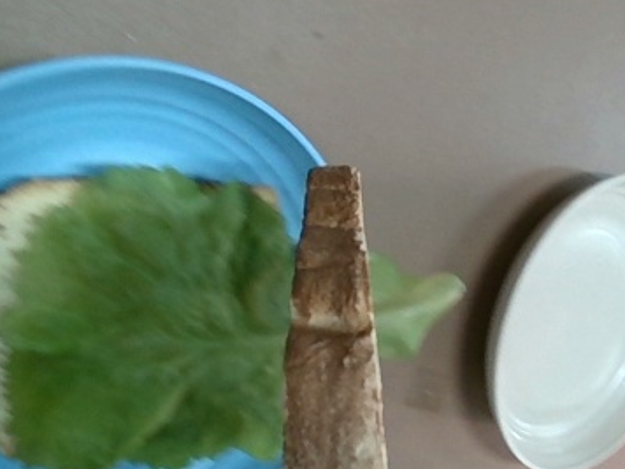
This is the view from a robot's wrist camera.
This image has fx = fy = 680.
Is the camera more than 20 cm away from pixel 274,410? Yes or no?
Yes
Kindly provide the distance between pixel 346,440 and pixel 248,306. (Unit: cm)
~14.2 cm
how much deeper in the frame is pixel 262,257 than pixel 364,466
(Unit: cm)
~14.3 cm
Pixel 248,306 is how far from the camera? (Unit: cm)
~25.7 cm
Report the depth value at pixel 346,440. (Unit: cm)
~11.8 cm
